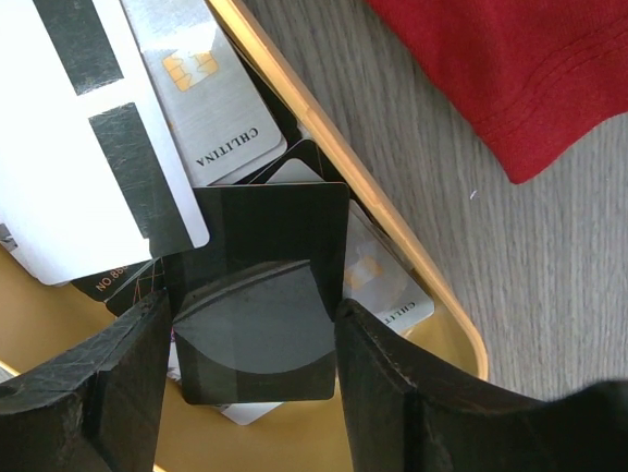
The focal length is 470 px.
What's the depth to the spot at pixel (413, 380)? 3.2 inches or so.
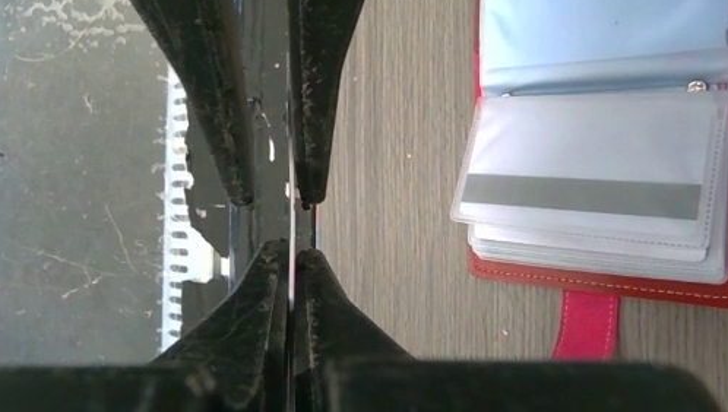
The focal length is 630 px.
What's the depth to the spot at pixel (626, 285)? 9.9 inches or so.
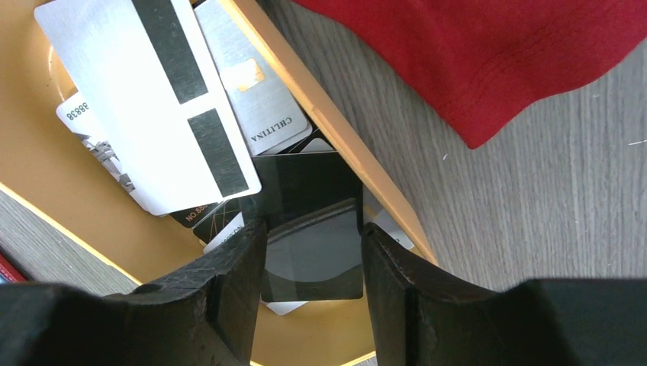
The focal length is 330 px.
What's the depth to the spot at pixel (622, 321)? 1.3 inches or so.
